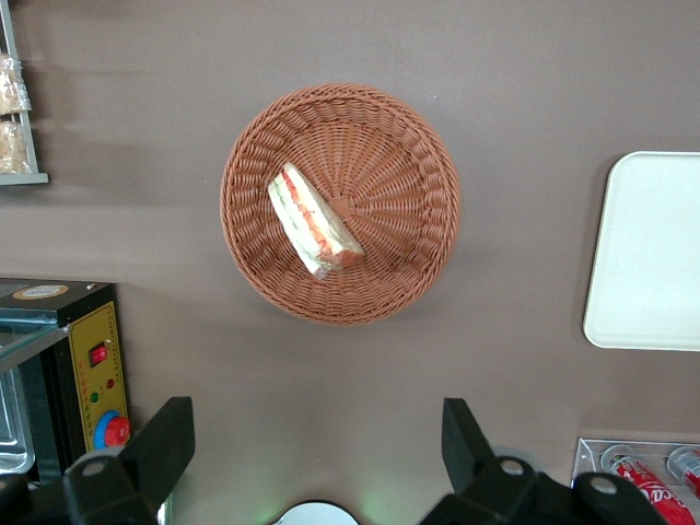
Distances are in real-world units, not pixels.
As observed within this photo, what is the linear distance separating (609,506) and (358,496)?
2.229 feet

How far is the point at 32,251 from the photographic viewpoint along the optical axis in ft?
1.999

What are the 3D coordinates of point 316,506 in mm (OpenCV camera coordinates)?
(-58, 379, 669)

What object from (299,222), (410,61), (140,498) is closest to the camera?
(140,498)

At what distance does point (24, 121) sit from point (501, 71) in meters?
0.606

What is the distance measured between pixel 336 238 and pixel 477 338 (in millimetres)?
275

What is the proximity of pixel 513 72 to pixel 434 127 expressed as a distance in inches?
4.42

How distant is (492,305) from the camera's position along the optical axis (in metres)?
0.592

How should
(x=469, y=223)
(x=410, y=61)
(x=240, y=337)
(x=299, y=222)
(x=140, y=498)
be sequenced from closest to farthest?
(x=140, y=498) → (x=299, y=222) → (x=410, y=61) → (x=469, y=223) → (x=240, y=337)

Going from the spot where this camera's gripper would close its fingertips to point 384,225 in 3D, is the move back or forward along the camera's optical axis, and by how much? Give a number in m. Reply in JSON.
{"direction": "forward", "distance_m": 0.396}

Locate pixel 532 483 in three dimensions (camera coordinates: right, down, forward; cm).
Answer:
(4.2, 5.0, 9.8)

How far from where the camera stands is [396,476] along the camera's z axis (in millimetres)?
673

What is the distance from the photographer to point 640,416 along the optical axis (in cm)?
62.2

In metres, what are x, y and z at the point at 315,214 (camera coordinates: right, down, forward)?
(-0.042, -0.060, 0.479)

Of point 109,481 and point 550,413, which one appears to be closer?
point 109,481

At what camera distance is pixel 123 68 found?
0.538 meters

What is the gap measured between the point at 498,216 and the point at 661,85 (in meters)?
0.240

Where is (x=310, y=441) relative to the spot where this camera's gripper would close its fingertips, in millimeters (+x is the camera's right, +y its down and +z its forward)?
(-55, 220, 502)

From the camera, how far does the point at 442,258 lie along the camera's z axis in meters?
0.523

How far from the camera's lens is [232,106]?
1.781 feet

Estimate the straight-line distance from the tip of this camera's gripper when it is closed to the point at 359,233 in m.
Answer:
0.412

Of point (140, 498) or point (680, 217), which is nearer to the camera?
point (140, 498)

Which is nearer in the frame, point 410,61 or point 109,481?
point 109,481

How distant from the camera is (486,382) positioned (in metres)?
0.623

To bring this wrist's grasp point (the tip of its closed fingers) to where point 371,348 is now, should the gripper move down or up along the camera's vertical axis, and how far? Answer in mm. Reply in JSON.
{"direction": "down", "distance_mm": 64}

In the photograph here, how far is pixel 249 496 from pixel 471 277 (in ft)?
1.668

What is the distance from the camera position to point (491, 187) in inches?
21.70
